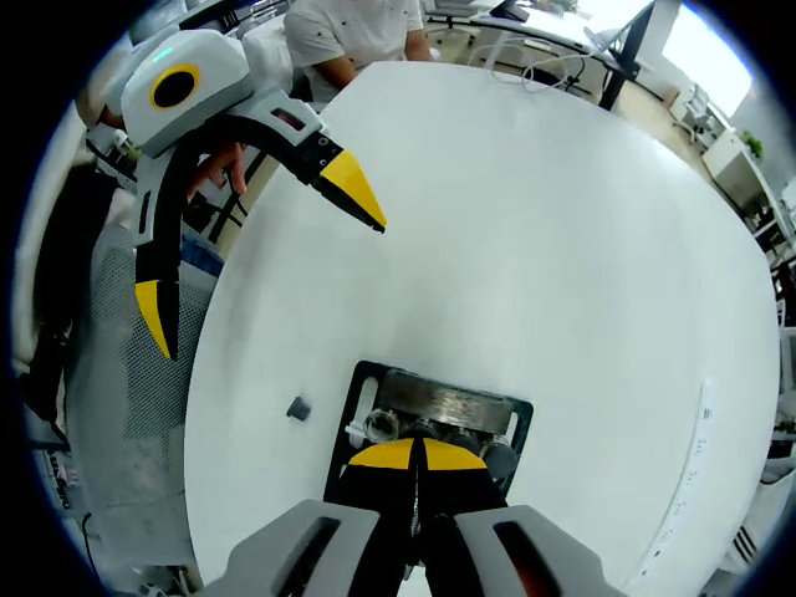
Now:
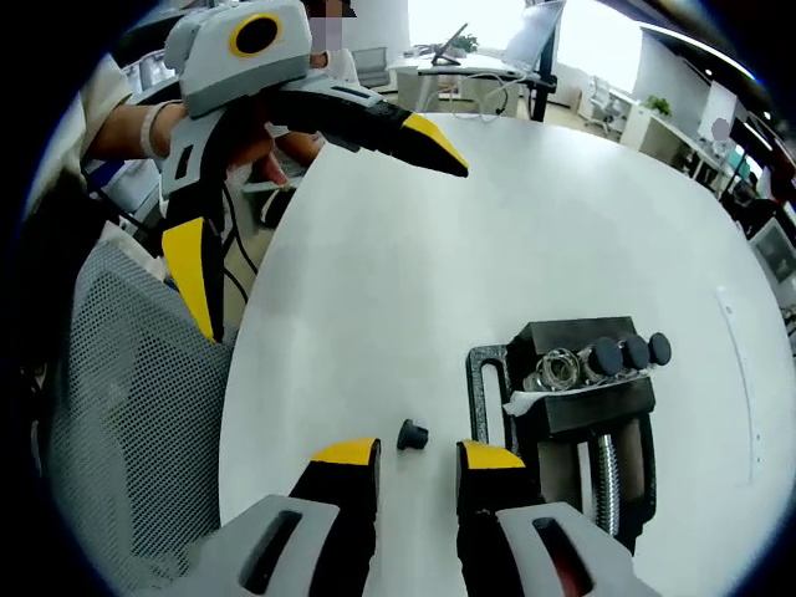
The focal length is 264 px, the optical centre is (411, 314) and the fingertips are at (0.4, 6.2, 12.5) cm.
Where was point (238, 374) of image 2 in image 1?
[212, 323]
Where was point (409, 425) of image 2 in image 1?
[299, 401]
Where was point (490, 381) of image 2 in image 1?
[367, 391]
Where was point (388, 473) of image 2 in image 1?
[282, 428]
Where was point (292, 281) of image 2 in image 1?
[264, 248]
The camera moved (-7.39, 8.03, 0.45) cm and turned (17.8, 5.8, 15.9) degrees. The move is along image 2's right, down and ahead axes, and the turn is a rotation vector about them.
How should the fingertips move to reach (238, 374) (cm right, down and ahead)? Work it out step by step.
In image 1: (212, 323)
Lens distortion: too large to triangulate
Depth ≈ 16.6 cm
Right of the camera ≈ -13.2 cm
Down from the camera ≈ 4.6 cm
Offset = (right, down, depth) - fingertips = (-13.2, 4.6, 16.6) - (0.4, 6.2, 12.5) = (-13.6, -1.6, 4.1) cm
Between the fingers? no
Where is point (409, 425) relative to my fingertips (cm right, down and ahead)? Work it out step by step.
In image 1: (299, 401)
Lens distortion: too large to triangulate
Depth ≈ 13.6 cm
Right of the camera ≈ -0.1 cm
Down from the camera ≈ 6.1 cm
Offset = (right, down, depth) - fingertips = (-0.1, 6.1, 13.6) - (0.4, 6.2, 12.5) = (-0.5, -0.1, 1.1) cm
Between the fingers? maybe
